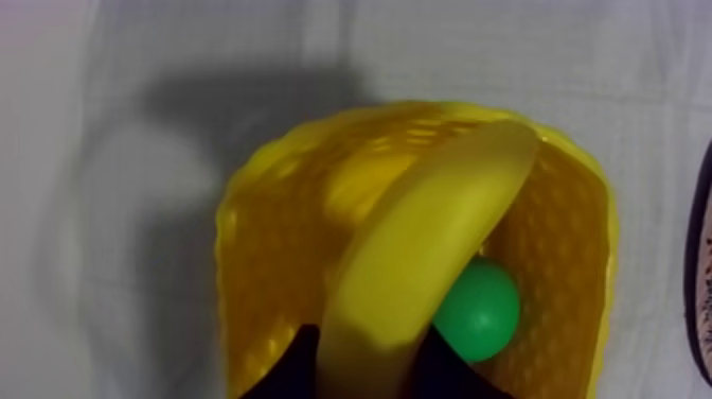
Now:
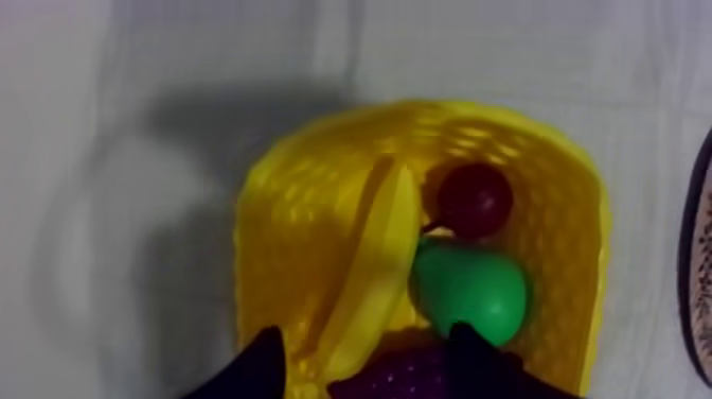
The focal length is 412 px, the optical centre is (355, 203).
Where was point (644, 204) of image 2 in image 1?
[650, 203]
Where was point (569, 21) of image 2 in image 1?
[573, 14]
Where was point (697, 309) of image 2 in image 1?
[704, 312]
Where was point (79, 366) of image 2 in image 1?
[76, 367]
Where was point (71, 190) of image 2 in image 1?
[64, 190]
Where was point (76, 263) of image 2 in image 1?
[71, 264]
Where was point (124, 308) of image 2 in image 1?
[119, 309]
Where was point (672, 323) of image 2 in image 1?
[677, 325]
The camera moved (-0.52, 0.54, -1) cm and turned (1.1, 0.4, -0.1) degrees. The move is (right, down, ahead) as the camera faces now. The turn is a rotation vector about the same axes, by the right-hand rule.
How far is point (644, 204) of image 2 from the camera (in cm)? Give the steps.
In image 1: (650, 203)
Lens distortion: too large to triangulate
Depth ≈ 27.6 cm
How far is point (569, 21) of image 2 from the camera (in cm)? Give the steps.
In image 1: (573, 14)
Lens distortion: too large to triangulate
Depth ≈ 27.4 cm
